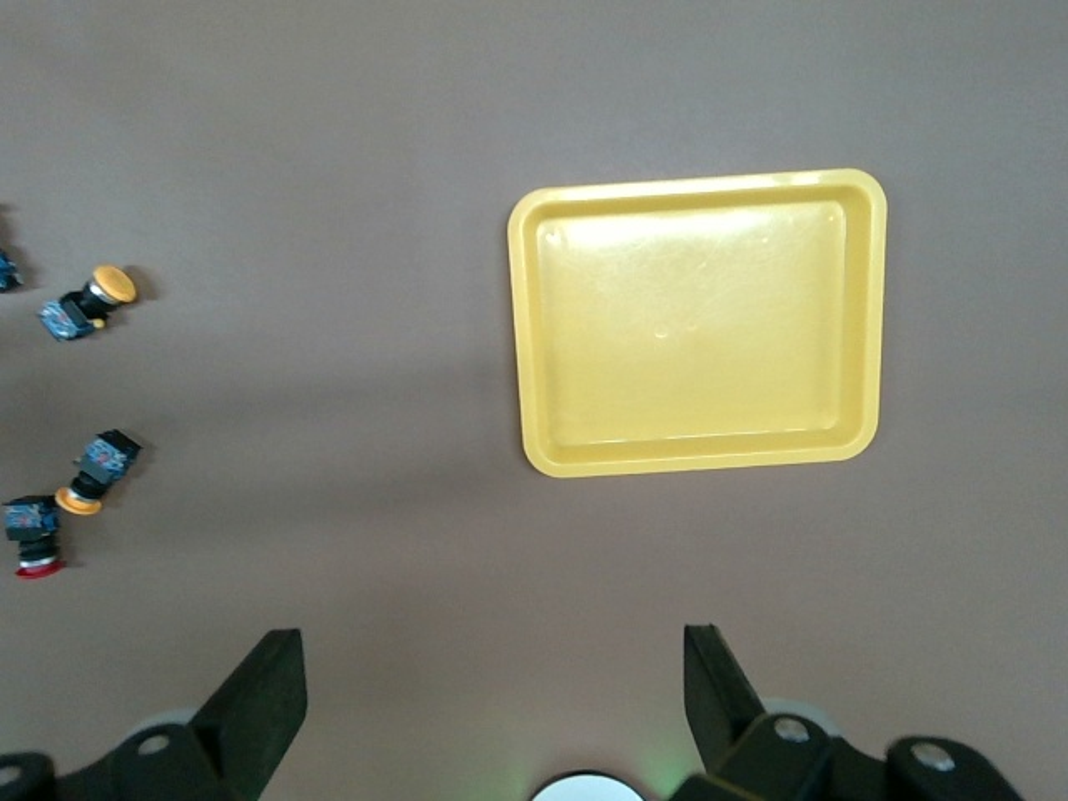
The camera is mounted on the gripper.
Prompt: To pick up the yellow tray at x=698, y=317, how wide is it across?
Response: 329 mm

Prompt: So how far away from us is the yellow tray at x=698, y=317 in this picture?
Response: 608 mm

